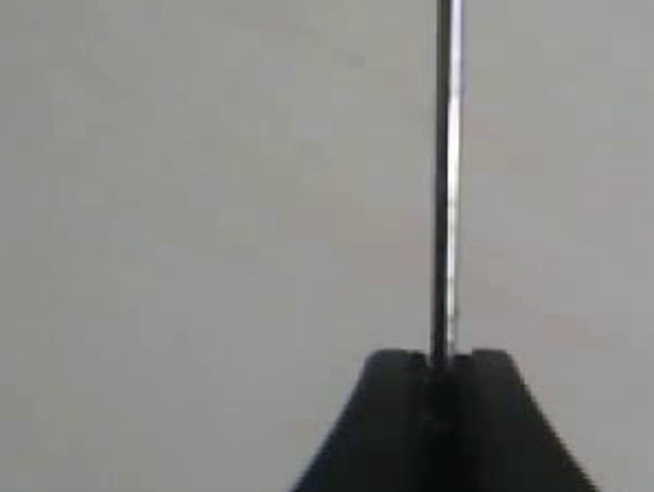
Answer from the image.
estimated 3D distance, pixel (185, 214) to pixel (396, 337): 5.6 cm
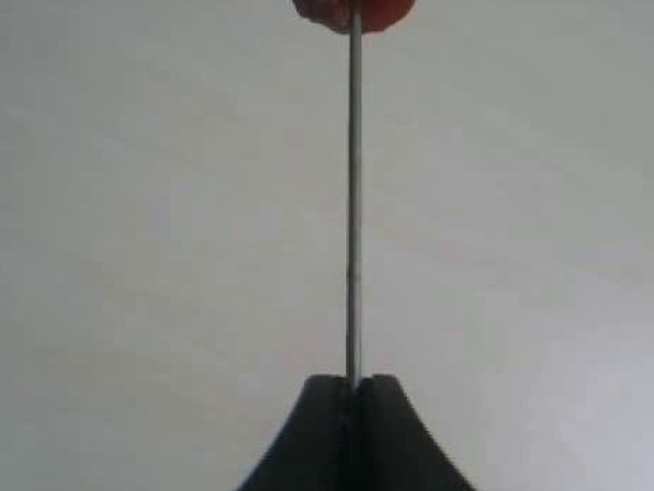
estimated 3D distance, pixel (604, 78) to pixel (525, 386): 16.2 cm
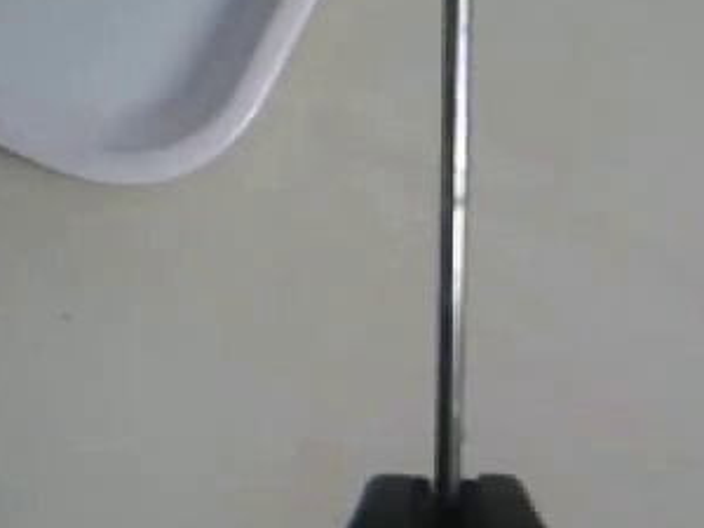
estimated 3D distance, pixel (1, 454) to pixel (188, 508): 3.9 cm
